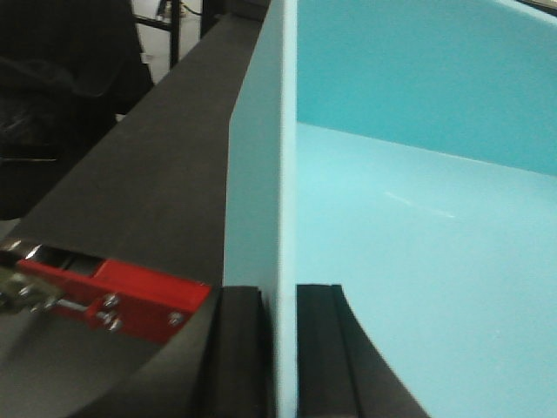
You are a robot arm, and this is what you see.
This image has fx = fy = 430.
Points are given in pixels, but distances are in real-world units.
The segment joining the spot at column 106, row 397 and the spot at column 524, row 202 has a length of 11.2 inches.
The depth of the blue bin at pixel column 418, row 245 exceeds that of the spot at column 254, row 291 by 5.2 inches.
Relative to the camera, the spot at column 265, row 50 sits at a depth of 7.7 inches.
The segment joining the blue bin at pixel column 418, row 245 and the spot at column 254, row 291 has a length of 6.3 inches.
